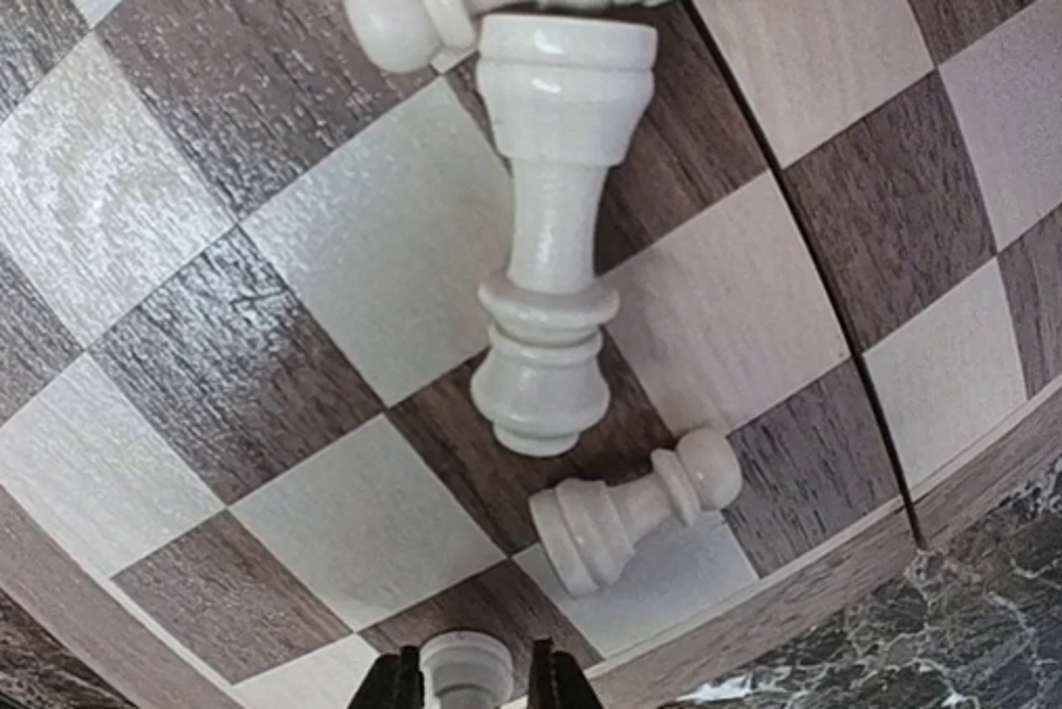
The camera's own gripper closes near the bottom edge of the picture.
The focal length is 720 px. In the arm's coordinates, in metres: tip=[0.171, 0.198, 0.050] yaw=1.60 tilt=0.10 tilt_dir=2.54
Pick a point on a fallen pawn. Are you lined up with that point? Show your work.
Fallen pawn: pixel (628, 525)
Going straight down, the gripper lands at: (469, 614)
Error right in the picture ≈ 0.021 m
Error up in the picture ≈ 0.023 m
Picture right, in the arm's axes = (cos(yaw), sin(yaw)) = (cos(1.60), sin(1.60)) = (-0.029, 1.000)
Picture up, in the arm's axes = (-sin(yaw), cos(yaw)) = (-1.000, -0.029)
Move = error right * picture right + error up * picture up = 0.021 * (-0.029, 1.000) + 0.023 * (-1.000, -0.029) = (-0.024, 0.020) m
New position = tip + move = (0.171, 0.198) + (-0.024, 0.020) = (0.147, 0.218) m
Distance to move = sqrt((-0.024)^2 + 0.020^2) = 0.031 m
Lined up (within 0.02 m)? 0.031 >= 0.02, so no
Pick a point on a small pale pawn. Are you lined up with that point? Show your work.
Small pale pawn: pixel (465, 705)
Going straight down, the gripper lands at: (469, 614)
Error right in the picture ≈ -0.001 m
Error up in the picture ≈ -0.008 m
Picture right, in the arm's axes = (cos(yaw), sin(yaw)) = (cos(1.60), sin(1.60)) = (-0.029, 1.000)
Picture up, in the arm's axes = (-sin(yaw), cos(yaw)) = (-1.000, -0.029)
Move = error right * picture right + error up * picture up = -0.001 * (-0.029, 1.000) + (-0.008) * (-1.000, -0.029) = (0.008, -0.001) m
New position = tip + move = (0.171, 0.198) + (0.008, -0.001) = (0.179, 0.197) m
Distance to move = sqrt(0.008^2 + (-0.001)^2) = 0.008 m
Lined up (within 0.02 m)? 0.008 < 0.02, so yes
